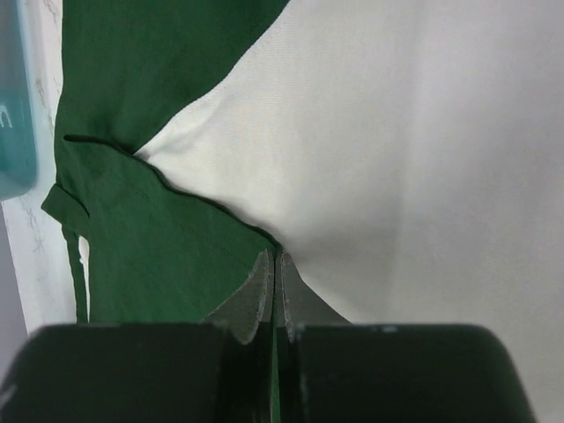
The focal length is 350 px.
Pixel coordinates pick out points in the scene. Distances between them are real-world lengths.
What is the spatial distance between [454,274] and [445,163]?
0.04 m

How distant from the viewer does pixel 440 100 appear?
0.10 metres

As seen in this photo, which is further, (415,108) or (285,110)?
(285,110)

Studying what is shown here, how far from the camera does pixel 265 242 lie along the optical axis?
0.503ft

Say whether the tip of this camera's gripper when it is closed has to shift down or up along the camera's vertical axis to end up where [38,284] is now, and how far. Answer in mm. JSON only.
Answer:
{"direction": "down", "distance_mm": 66}

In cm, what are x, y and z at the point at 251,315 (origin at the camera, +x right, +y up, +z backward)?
(-0.7, -2.4, -8.2)

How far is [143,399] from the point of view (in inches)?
1.17

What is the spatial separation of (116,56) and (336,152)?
15.6 centimetres

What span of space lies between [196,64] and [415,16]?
0.330ft

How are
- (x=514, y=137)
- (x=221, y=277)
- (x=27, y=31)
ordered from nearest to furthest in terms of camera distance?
(x=514, y=137) < (x=221, y=277) < (x=27, y=31)

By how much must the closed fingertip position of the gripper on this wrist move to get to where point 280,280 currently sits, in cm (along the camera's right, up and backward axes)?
(0.2, -0.1, 4.0)

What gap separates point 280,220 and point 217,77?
72 millimetres

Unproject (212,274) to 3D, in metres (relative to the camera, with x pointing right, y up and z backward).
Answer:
(-0.036, -0.033, -0.183)

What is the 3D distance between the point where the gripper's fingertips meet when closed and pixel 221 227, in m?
0.04

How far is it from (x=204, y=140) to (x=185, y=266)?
73mm

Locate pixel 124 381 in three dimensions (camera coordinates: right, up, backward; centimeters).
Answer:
(-1.4, -1.5, -3.1)

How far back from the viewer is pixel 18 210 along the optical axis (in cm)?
40.4

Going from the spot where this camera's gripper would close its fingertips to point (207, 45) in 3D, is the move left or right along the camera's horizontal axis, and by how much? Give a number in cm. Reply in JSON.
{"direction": "left", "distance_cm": 3.1}

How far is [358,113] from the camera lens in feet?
0.40

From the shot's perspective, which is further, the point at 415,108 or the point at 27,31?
the point at 27,31

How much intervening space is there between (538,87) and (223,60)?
11.7 cm

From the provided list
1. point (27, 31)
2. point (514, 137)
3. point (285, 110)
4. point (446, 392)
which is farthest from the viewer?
point (27, 31)

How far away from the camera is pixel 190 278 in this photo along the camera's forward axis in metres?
0.20

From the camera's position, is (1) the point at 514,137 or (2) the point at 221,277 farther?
(2) the point at 221,277

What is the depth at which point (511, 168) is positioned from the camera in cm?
9.7

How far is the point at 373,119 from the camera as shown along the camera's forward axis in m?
0.12

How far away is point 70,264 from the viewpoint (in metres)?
0.32
